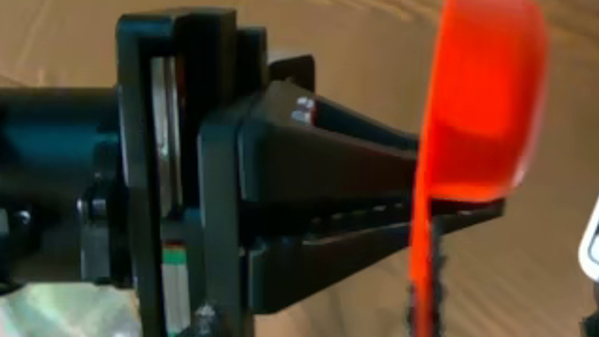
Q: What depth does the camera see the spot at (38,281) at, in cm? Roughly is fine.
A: 18 centimeters
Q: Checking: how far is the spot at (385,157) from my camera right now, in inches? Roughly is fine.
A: 6 inches
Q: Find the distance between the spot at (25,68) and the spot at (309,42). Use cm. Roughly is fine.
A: 41 centimeters
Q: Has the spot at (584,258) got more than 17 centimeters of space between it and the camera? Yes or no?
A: yes
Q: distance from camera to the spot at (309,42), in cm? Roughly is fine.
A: 67 centimeters
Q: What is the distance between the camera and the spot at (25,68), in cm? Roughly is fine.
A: 85 centimeters
